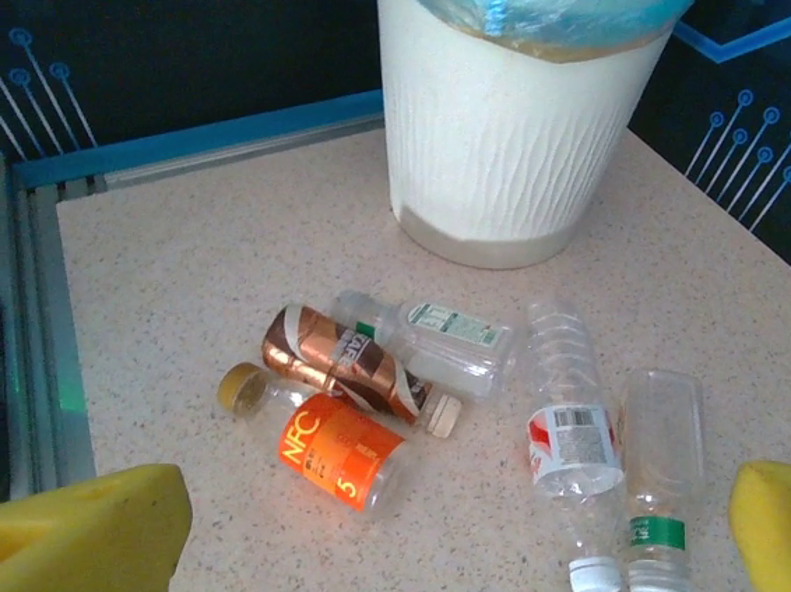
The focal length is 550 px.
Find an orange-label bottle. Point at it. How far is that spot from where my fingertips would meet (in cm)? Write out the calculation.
Where the fingertips would meet: at (457, 490), depth ≈ 9.3 cm
Orange-label bottle: at (330, 443), depth ≈ 37.4 cm
Forward = object depth - fingertip depth = 37.4 - 9.3 = 28.1 cm
Right of the fingertips ≈ -8.3 cm
Down from the fingertips ≈ 7.2 cm
Total distance = √(forward² + right² + down²) = √(28.1² + (-8.3)² + 7.2²) = 30.2 cm
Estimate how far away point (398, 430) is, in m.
0.45
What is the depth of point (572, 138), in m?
0.44
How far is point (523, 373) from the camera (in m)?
0.49
